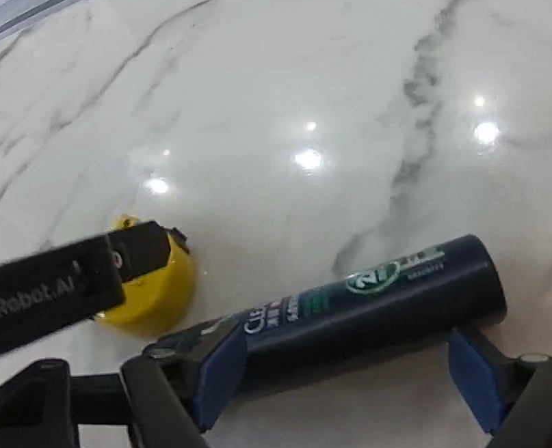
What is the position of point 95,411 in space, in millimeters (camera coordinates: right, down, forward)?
(-38, 38, 95)

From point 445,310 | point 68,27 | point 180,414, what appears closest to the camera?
point 180,414

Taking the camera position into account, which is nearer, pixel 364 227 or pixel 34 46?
pixel 364 227

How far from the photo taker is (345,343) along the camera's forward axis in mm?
160

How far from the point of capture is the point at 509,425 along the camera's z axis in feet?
0.236

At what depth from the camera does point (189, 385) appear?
0.341 feet

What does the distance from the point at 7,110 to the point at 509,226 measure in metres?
0.390

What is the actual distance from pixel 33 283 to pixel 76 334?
14.5cm

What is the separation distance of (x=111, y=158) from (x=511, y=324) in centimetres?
23.5

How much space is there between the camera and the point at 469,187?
202 millimetres

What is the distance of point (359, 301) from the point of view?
16.2 centimetres

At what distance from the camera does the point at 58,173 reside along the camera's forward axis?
31.1 centimetres

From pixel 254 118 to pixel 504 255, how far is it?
0.146 m

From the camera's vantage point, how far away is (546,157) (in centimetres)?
19.4

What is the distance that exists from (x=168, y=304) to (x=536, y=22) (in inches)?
9.07

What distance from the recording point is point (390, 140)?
0.748 feet

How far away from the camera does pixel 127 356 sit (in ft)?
0.741

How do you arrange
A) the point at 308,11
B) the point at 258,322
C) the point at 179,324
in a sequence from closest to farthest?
the point at 258,322 → the point at 179,324 → the point at 308,11

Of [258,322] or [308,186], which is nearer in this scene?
[258,322]

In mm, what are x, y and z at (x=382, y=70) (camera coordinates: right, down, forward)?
(53, -79, 250)

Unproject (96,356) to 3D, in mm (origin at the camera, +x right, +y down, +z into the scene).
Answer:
(-88, 64, 233)

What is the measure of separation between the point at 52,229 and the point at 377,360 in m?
0.213

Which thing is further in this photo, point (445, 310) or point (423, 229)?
point (423, 229)
